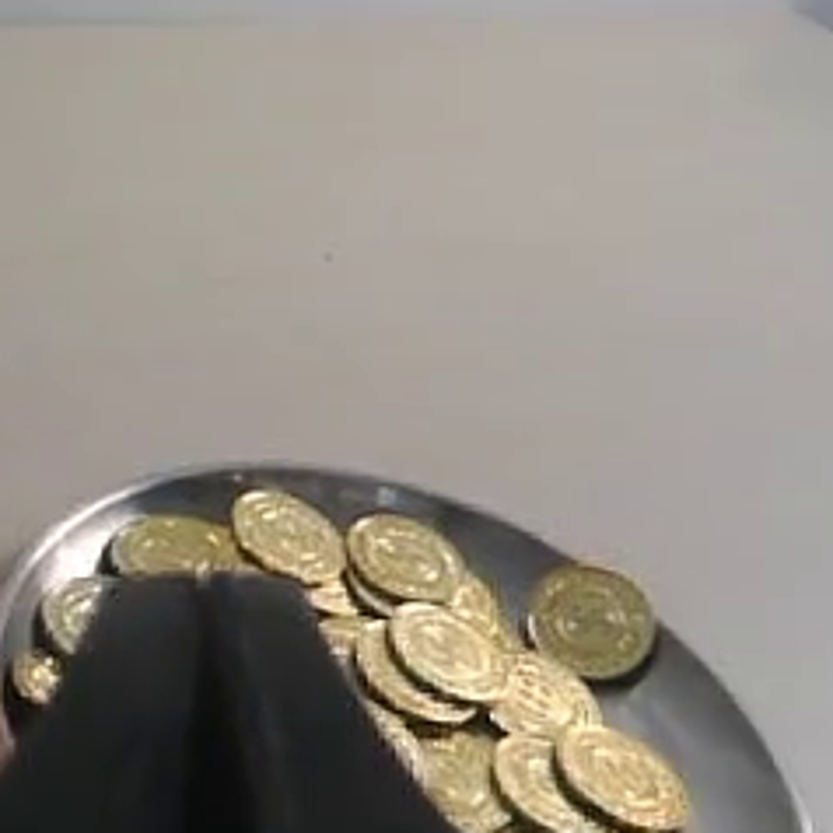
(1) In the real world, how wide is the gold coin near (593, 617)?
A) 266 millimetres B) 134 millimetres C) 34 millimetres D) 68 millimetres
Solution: C
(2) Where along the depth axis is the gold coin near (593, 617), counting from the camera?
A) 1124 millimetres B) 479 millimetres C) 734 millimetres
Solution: B
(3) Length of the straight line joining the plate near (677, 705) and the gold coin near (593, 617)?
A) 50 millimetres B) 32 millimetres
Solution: B
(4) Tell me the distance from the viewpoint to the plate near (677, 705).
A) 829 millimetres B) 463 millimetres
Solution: B
